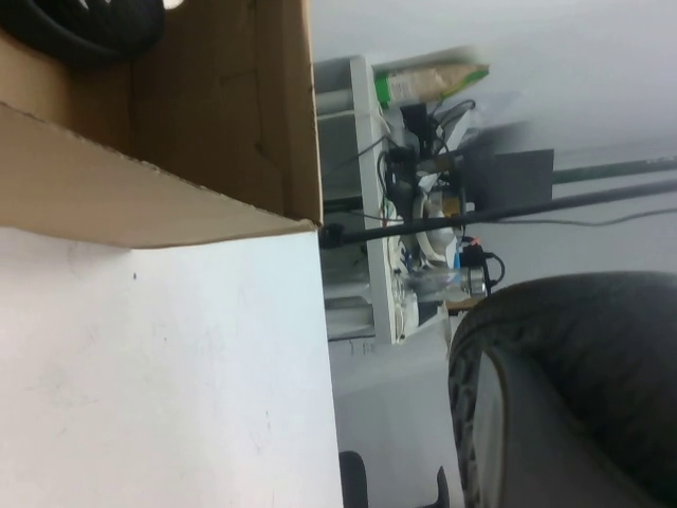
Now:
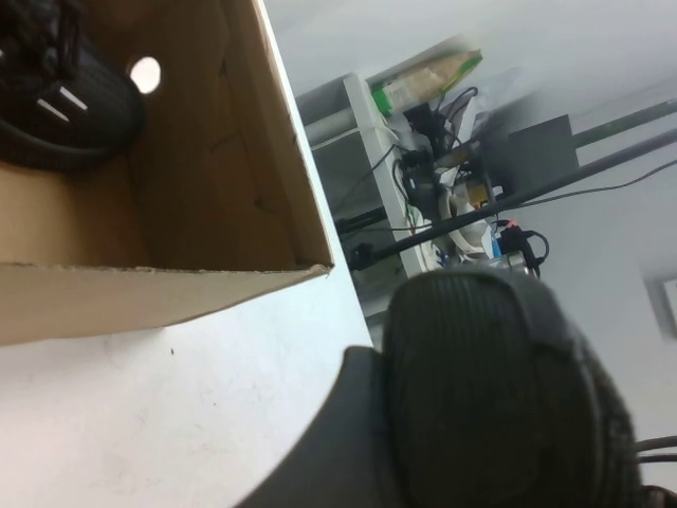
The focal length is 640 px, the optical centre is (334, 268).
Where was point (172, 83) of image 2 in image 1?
[198, 2]
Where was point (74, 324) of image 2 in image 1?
[50, 217]
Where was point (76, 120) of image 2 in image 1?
[96, 11]
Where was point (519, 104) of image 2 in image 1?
[510, 129]
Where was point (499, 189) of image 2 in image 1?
[472, 206]
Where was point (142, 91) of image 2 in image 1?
[165, 6]
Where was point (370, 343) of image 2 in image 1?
[324, 324]
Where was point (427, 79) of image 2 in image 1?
[432, 81]
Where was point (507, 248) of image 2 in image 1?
[467, 263]
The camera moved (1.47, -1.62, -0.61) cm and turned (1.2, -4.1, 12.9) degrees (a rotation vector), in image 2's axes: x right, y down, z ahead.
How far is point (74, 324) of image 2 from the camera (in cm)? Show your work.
Same point in image 1: (50, 217)
Lens distortion: small
Without the rotation = (50, 217) rotated by (-1.2, 4.1, -12.9) degrees = (100, 289)
Parallax in y = 289 - 324 = -35 px
Pixels from centre = 289 - 268 = 21 px
Depth = (focal length · move down - pixels from centre · move ahead) / parallax = (640 · (-1.62) - 21 · (-0.61)) / (-35) = (-1036.8 - (-12.81)) / (-35) = -1023.99 / (-35) = 29.3 cm
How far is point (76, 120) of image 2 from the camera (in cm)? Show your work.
Same point in image 1: (96, 11)
Lens distortion: small
Without the rotation = (96, 11) rotated by (-1.2, 4.1, -12.9) degrees = (100, 85)
Parallax in y = 85 - 120 = -35 px
Pixels from centre = 85 - 268 = -183 px
Depth = (focal length · move down - pixels from centre · move ahead) / parallax = (640 · (-1.62) - (-183) · (-0.61)) / (-35) = (-1036.8 - 111.63) / (-35) = -1148.43 / (-35) = 32.8 cm
